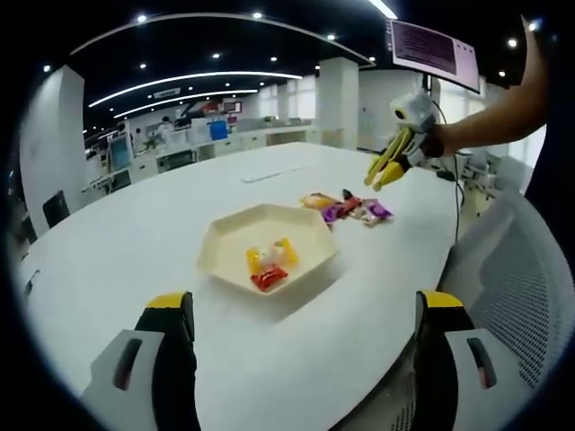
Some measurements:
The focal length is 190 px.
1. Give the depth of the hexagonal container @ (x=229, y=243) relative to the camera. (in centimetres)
about 31.4 centimetres
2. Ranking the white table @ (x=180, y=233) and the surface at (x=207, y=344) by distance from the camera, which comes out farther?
the white table @ (x=180, y=233)
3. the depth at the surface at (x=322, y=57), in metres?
about 3.573 metres
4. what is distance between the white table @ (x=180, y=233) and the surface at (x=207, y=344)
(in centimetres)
about 26.6 centimetres
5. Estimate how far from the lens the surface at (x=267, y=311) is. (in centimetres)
about 20.6 centimetres
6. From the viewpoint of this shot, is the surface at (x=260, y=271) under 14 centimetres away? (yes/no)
no
